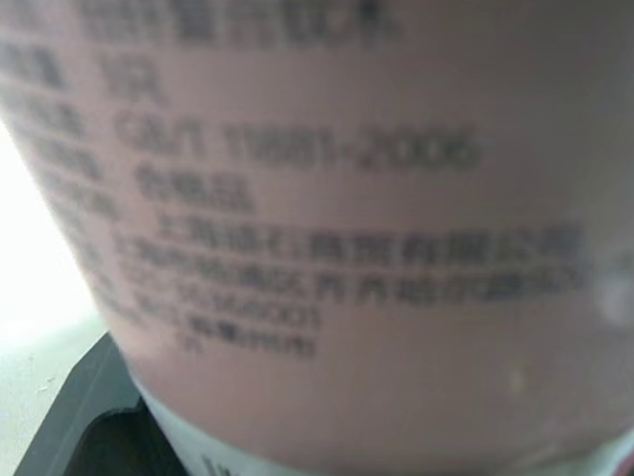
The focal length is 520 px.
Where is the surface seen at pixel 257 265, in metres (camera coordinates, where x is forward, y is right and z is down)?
(0.043, -0.005, 0.002)

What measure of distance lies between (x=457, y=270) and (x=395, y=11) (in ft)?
0.064

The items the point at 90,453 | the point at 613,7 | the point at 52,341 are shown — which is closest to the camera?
the point at 613,7

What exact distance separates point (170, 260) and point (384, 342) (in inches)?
0.81

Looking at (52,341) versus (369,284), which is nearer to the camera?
(369,284)

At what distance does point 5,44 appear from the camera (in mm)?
44

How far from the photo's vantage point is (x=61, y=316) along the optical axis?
4.99 inches

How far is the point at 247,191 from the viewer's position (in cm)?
4.0

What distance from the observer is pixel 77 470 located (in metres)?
0.056

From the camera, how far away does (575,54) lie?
33 millimetres

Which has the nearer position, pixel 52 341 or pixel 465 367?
pixel 465 367

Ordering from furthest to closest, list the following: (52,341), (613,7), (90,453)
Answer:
(52,341), (90,453), (613,7)

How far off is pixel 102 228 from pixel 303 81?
0.088 ft

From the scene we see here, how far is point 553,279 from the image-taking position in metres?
0.041

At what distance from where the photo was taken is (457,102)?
0.112 ft

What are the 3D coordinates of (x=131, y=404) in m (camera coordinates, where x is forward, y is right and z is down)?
(0.059, -0.021, 0.019)

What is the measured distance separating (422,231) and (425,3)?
16 millimetres

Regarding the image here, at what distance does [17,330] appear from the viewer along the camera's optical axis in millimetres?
123

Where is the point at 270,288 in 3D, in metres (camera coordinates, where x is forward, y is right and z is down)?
(0.044, -0.004, 0.004)

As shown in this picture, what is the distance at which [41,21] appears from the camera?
0.131 ft

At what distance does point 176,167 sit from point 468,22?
0.024 m

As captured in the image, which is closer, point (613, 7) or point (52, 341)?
point (613, 7)
